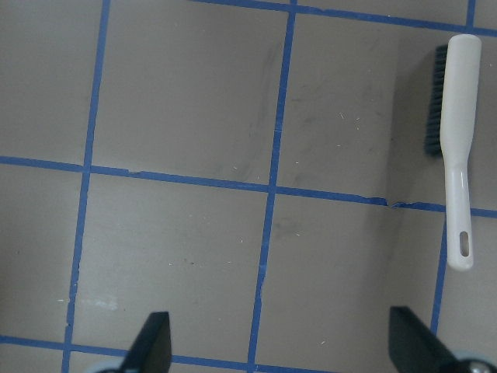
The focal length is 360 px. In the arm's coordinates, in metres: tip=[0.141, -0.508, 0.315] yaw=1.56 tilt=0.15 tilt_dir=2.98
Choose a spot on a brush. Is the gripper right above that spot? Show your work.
Brush: pixel (454, 148)
Where the gripper would land: (256, 242)
Offset right in the picture ~ 0.234 m
Offset up in the picture ~ 0.111 m
Picture right, in the arm's axes = (cos(yaw), sin(yaw)) = (cos(1.56), sin(1.56)) = (0.011, 1.000)
Picture up, in the arm's axes = (-sin(yaw), cos(yaw)) = (-1.000, 0.011)
Move = offset right * picture right + offset up * picture up = 0.234 * (0.011, 1.000) + 0.111 * (-1.000, 0.011) = (-0.108, 0.235) m
Target = tip + move = (0.141, -0.508) + (-0.108, 0.235) = (0.033, -0.273) m
Length of the move = sqrt((-0.108)**2 + 0.235**2) = 0.259 m
Lined up (within 0.02 m)? 0.259 >= 0.02, so no
